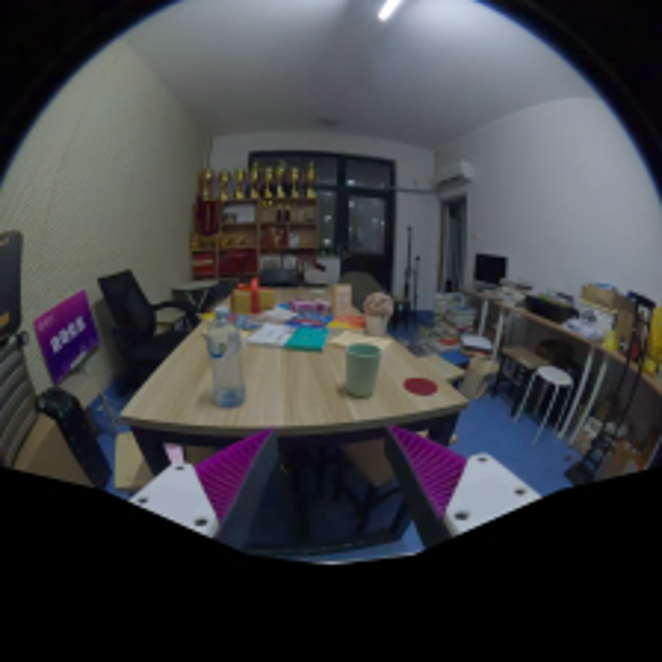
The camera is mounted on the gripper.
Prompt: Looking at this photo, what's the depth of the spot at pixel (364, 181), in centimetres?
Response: About 364.3 cm.

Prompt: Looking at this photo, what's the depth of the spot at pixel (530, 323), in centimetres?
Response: About 214.2 cm.

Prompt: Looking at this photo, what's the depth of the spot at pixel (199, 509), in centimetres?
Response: About 6.2 cm.

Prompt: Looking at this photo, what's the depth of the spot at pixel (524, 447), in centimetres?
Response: About 124.9 cm.

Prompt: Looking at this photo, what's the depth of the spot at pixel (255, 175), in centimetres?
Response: About 310.8 cm.

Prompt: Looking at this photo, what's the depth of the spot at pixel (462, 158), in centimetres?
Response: About 283.0 cm.

